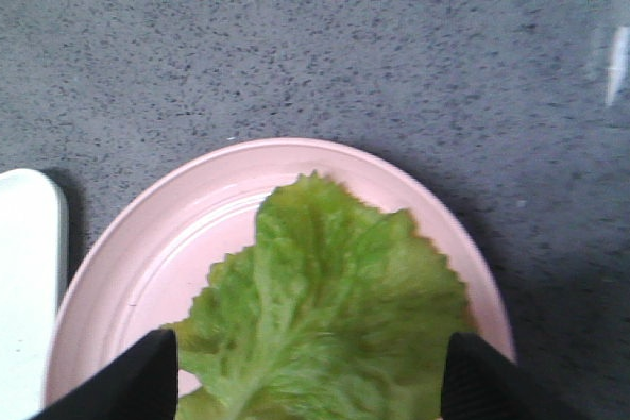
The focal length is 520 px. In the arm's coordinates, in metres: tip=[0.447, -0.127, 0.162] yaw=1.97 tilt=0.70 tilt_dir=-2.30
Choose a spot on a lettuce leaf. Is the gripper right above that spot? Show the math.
Lettuce leaf: pixel (325, 320)
Going straight down, the gripper lands at: (385, 373)
Offset right in the image ≈ -0.024 m
Offset up in the image ≈ 0.020 m
Image right, in the arm's axes = (cos(yaw), sin(yaw)) = (cos(1.97), sin(1.97)) = (-0.389, 0.921)
Image up, in the arm's axes = (-sin(yaw), cos(yaw)) = (-0.921, -0.389)
Move = offset right * image right + offset up * image up = -0.024 * (-0.389, 0.921) + 0.020 * (-0.921, -0.389) = (-0.009, -0.030) m
New position = tip + move = (0.447, -0.127) + (-0.009, -0.030) = (0.438, -0.157) m
Length of the move = sqrt((-0.009)^2 + (-0.030)^2) = 0.031 m
Lined up (within 0.02 m)? 0.031 >= 0.02, so no
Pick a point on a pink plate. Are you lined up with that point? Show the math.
Pink plate: pixel (114, 288)
Going straight down, the gripper lands at: (385, 373)
Offset right in the image ≈ -0.129 m
Offset up in the image ≈ 0.037 m
Image right, in the arm's axes = (cos(yaw), sin(yaw)) = (cos(1.97), sin(1.97)) = (-0.389, 0.921)
Image up, in the arm's axes = (-sin(yaw), cos(yaw)) = (-0.921, -0.389)
Move = offset right * image right + offset up * image up = -0.129 * (-0.389, 0.921) + 0.037 * (-0.921, -0.389) = (0.016, -0.133) m
New position = tip + move = (0.447, -0.127) + (0.016, -0.133) = (0.463, -0.260) m
Length of the move = sqrt(0.016^2 + (-0.133)^2) = 0.134 m
Lined up (within 0.02 m)? 0.134 >= 0.02, so no
